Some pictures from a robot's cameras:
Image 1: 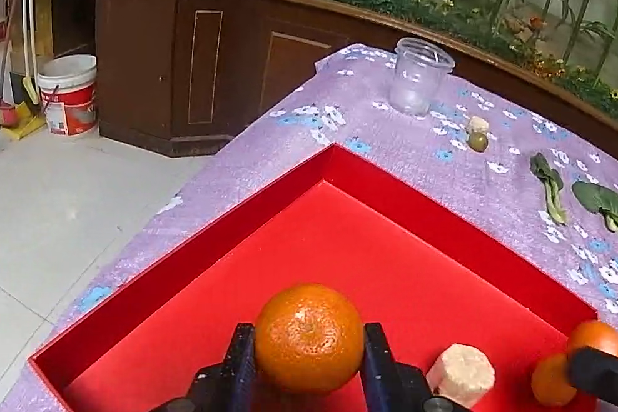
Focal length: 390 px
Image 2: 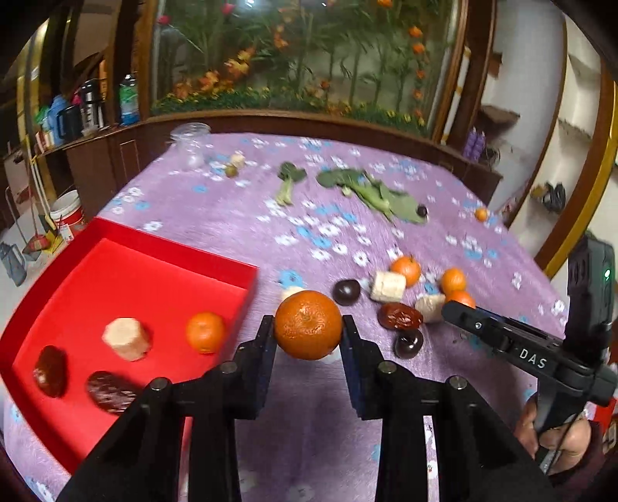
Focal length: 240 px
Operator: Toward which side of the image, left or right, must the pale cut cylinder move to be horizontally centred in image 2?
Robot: Right.
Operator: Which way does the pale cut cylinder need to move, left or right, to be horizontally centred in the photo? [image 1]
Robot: Left.
